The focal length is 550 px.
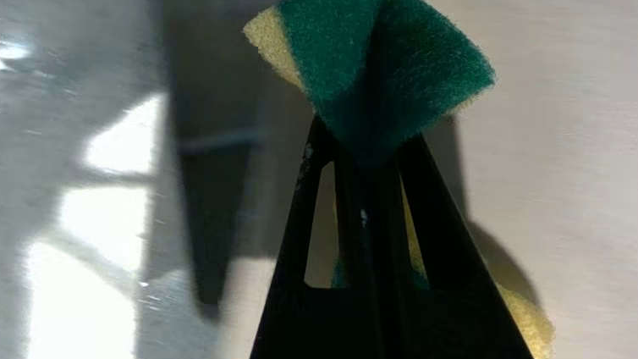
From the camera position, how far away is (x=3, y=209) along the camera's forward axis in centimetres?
22.9

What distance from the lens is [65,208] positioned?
237mm

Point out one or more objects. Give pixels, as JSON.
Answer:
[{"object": "green-and-yellow sponge", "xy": [371, 59]}]

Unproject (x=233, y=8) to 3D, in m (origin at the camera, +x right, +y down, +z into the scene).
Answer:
(-0.037, -0.074, 0.232)

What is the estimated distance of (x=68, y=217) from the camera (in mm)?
239

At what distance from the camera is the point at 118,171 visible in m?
0.239

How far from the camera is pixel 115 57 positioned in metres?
0.223

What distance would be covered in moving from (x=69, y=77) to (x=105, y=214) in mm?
63

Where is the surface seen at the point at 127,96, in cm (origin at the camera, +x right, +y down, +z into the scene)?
(-8.2, -3.6, 23.0)

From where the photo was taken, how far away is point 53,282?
0.248 metres

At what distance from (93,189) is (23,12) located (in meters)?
0.078

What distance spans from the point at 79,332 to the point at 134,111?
0.361 feet

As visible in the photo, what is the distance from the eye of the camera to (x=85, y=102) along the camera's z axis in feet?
0.738

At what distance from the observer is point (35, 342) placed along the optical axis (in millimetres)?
255
